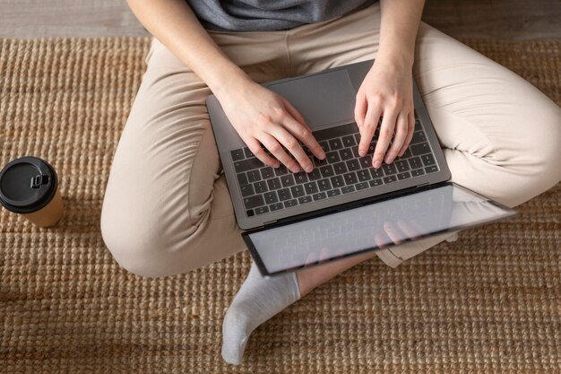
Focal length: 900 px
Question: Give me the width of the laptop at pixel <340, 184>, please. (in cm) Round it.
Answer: 26 centimetres

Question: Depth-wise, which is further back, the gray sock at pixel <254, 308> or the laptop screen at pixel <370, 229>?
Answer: The gray sock

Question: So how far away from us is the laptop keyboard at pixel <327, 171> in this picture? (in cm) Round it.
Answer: 119 centimetres

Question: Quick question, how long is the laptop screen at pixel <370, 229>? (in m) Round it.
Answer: 0.32 metres

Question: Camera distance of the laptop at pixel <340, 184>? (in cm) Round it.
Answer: 119 centimetres

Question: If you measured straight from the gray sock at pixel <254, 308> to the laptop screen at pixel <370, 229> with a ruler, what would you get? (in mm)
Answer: 288 millimetres

